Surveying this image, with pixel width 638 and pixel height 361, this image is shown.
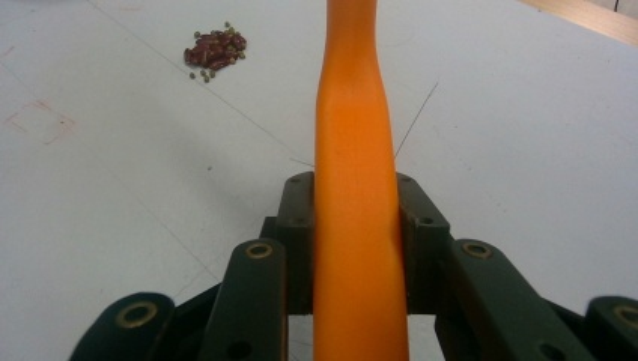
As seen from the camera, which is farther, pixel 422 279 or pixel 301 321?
pixel 301 321

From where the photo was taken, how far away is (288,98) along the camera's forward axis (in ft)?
0.833

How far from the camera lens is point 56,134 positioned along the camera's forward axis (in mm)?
226

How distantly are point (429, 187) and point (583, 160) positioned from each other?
120 mm

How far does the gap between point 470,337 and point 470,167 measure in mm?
186

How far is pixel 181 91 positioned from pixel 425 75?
19.8 centimetres

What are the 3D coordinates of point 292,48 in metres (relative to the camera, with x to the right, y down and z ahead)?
(-0.022, -0.114, 0.284)

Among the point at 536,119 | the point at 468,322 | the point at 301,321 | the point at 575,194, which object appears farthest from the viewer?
the point at 536,119

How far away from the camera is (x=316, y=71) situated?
0.887ft

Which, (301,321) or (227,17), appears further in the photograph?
(227,17)

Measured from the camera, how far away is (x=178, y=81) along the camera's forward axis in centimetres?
25.8

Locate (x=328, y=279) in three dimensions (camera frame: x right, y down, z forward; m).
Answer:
(0.002, 0.024, 0.078)

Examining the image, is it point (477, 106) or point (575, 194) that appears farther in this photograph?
point (477, 106)

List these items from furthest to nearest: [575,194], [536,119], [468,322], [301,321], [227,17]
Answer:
[227,17] → [536,119] → [575,194] → [301,321] → [468,322]

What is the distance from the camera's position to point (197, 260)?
0.609 ft

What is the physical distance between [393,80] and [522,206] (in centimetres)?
13.5

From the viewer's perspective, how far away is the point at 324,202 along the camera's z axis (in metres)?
0.088

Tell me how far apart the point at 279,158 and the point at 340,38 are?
0.398 feet

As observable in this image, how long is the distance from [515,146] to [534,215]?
5.6cm

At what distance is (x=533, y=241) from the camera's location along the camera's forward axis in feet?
0.658

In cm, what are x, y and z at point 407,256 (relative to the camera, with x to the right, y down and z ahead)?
(2.2, 1.9, 8.0)

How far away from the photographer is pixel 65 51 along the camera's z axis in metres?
0.270

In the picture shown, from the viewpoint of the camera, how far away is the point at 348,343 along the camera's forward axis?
71 millimetres
